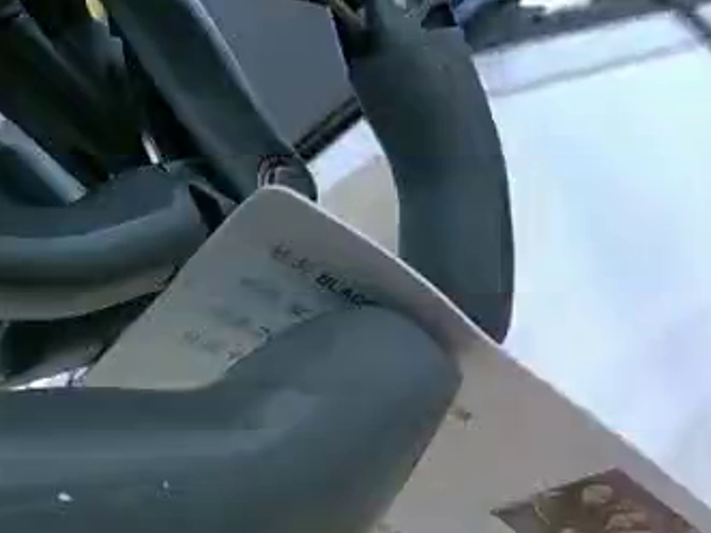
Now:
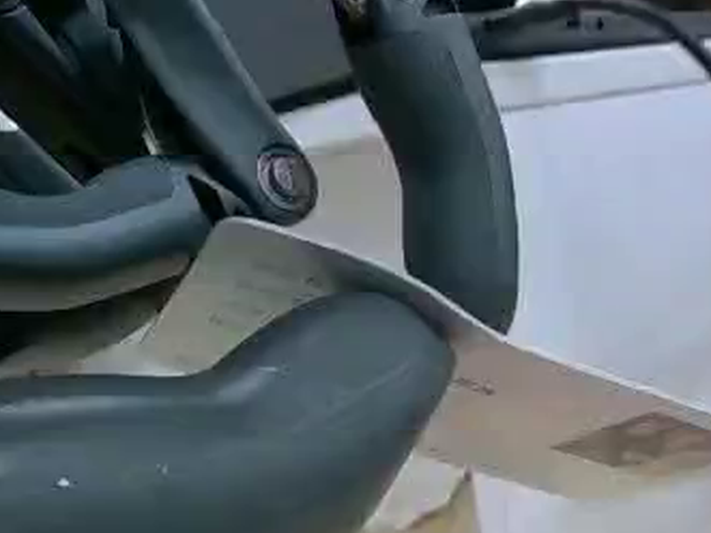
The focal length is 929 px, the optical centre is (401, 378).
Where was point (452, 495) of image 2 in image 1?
hidden
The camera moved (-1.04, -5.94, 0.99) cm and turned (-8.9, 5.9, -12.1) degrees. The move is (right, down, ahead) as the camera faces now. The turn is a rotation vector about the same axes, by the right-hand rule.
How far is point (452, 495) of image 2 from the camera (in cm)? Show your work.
Match in image 1: hidden, so can't triangulate
Depth by eye ≈ 61.7 cm
